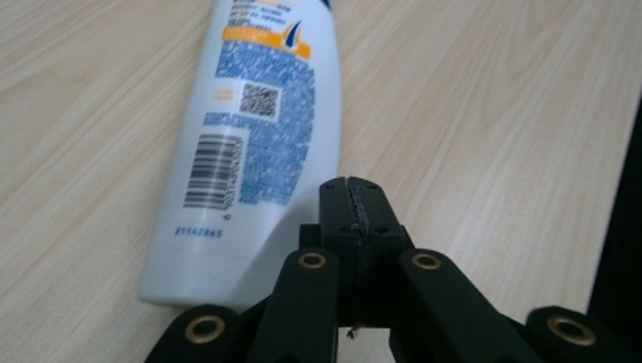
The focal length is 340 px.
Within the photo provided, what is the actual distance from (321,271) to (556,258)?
0.439 feet

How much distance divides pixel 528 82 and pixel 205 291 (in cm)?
19.6

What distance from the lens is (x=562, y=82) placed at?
19.3 centimetres

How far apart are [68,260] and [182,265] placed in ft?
0.181

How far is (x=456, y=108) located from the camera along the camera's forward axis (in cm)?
17.5

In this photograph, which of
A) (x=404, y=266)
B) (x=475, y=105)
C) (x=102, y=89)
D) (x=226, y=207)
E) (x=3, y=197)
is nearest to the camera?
(x=404, y=266)

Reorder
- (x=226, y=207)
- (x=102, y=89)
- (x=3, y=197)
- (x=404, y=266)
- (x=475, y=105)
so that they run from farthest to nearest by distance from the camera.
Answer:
1. (x=475, y=105)
2. (x=102, y=89)
3. (x=3, y=197)
4. (x=226, y=207)
5. (x=404, y=266)

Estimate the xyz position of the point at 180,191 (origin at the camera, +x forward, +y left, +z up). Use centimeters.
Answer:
(11.0, 4.6, -0.3)

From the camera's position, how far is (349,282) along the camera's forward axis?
0.258ft

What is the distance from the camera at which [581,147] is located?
0.176 m

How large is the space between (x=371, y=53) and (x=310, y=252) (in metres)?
0.140

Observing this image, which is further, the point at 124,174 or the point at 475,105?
the point at 475,105

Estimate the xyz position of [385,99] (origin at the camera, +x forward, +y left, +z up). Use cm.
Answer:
(17.2, -3.3, 4.2)

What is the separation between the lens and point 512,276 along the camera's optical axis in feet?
0.473

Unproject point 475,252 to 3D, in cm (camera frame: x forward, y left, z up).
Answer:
(14.6, -6.6, -3.1)

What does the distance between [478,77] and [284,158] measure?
13.0 centimetres

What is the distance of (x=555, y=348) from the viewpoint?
2.06 inches

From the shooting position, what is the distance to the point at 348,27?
188 mm

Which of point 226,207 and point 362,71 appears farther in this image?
point 362,71

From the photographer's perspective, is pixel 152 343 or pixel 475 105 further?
pixel 475 105

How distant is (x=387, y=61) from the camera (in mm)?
182

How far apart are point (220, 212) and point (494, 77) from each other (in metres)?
0.165

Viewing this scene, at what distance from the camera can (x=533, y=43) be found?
0.664 feet
